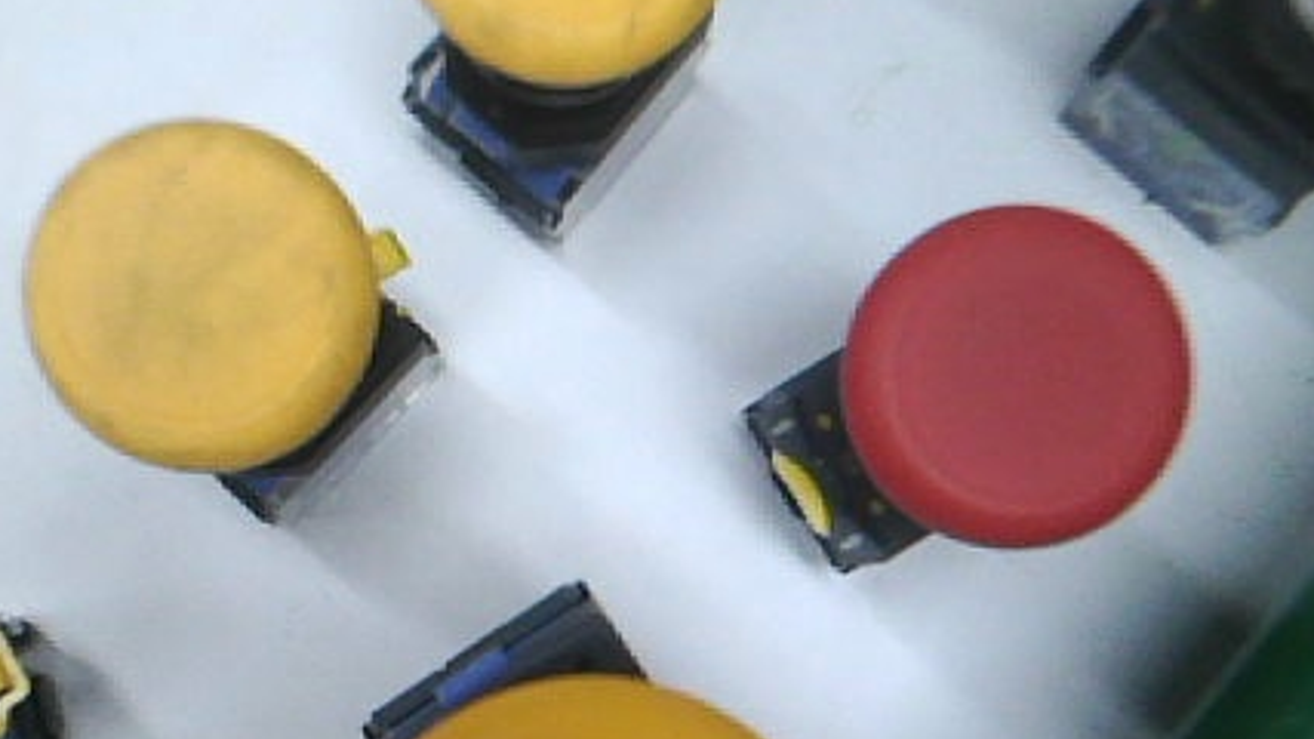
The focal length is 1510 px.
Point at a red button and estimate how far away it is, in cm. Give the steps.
Pixel: (1017, 364)
Edge pixels: (844, 375), (1189, 375)
Apparent span = 1189 - 844 = 345 px
Actual span ≈ 3.8 cm
Depth = focal length × actual span / apparent span = 1510 × 3.8 / 345 = 16.6 cm
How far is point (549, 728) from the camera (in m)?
0.109
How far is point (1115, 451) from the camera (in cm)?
16.7
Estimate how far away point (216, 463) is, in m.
0.166
